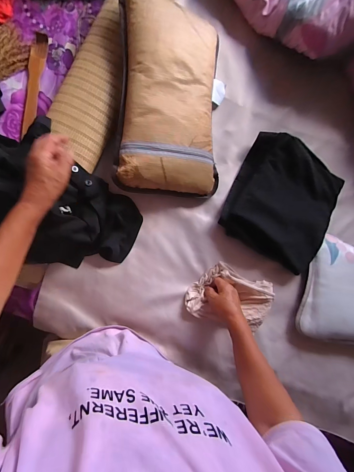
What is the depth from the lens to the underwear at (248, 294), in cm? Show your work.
Edges: (188, 287), (264, 320)
Physical size across the line of sight ≈ 19.4 cm
Apparent size = sqrt((264 - 188)^2 + (320 - 287)^2) = 83 px
Focal length ≈ 250 px
Distance from the camera = focal length * physical size / apparent size = 250 * 19.4 / 83 = 58.4 cm
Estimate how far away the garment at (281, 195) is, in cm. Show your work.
Edges: (304, 143), (247, 245)
Physical size across the line of sight ≈ 28.2 cm
Apparent size = sqrt((304 - 247)^2 + (245 - 143)^2) = 117 px
Distance from the camera = focal length * physical size / apparent size = 250 * 28.2 / 117 = 60.3 cm
